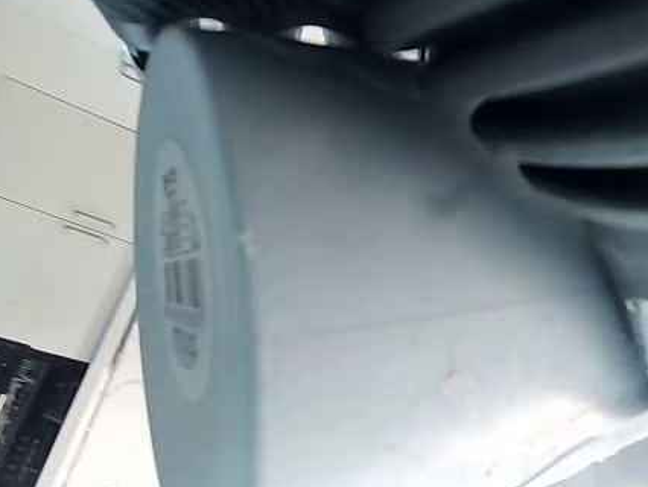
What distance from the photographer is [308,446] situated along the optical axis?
0.188 feet

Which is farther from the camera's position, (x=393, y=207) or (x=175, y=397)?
(x=175, y=397)

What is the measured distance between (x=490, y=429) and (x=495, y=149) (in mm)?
41

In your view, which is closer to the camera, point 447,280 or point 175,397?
point 447,280

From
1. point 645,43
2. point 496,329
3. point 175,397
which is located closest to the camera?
point 645,43

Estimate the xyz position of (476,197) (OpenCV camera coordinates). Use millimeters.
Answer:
(22, -7, 63)

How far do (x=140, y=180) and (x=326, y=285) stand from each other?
0.193 ft

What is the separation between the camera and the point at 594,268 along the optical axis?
0.227ft

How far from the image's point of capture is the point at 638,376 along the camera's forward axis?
0.248 feet

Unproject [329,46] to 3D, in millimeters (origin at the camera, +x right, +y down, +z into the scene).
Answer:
(1, -30, 69)

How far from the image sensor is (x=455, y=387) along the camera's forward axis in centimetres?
6.3

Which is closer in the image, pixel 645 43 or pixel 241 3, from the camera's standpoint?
pixel 645 43

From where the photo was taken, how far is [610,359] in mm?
73

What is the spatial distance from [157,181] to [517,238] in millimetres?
63

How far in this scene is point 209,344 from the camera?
0.067 meters

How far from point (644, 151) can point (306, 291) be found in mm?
43

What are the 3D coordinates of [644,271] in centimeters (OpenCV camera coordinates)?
(4.7, 0.4, 6.2)

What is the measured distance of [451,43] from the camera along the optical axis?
58mm

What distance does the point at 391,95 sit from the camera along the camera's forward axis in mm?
64

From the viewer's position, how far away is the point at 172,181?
0.254ft

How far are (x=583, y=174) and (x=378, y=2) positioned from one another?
3.7cm

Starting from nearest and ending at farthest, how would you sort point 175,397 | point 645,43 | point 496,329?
point 645,43 < point 496,329 < point 175,397
